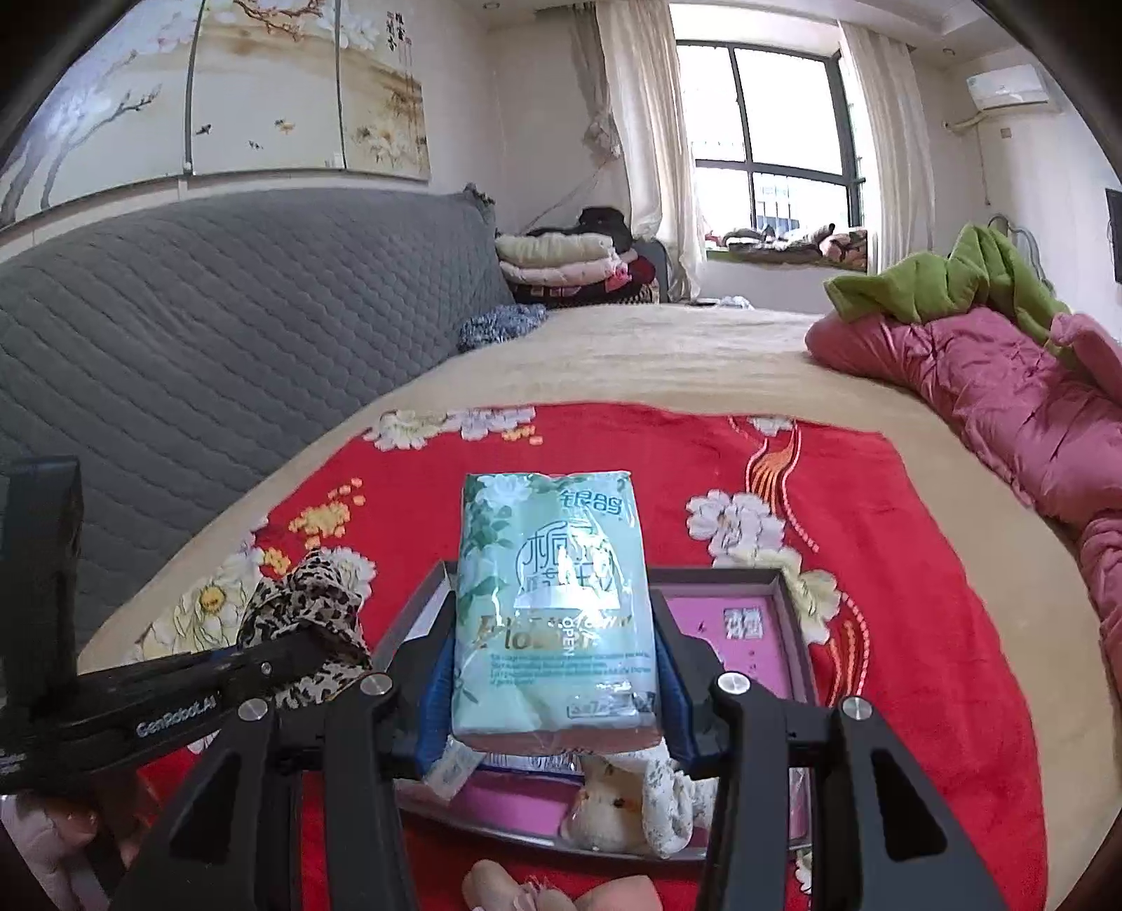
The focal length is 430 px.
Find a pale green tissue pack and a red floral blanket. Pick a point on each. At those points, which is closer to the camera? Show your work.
Pale green tissue pack: at (555, 603), depth ≈ 9.6 cm
Red floral blanket: at (877, 561), depth ≈ 32.4 cm
Compare the depths: 9.6 < 32.4
Closer to the camera: pale green tissue pack
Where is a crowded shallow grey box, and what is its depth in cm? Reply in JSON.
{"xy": [760, 656], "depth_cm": 27.6}
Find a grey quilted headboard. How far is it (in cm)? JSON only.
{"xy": [211, 316], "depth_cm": 51.2}
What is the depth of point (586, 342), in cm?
113.9
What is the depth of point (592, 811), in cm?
17.3
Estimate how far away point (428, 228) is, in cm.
117.2
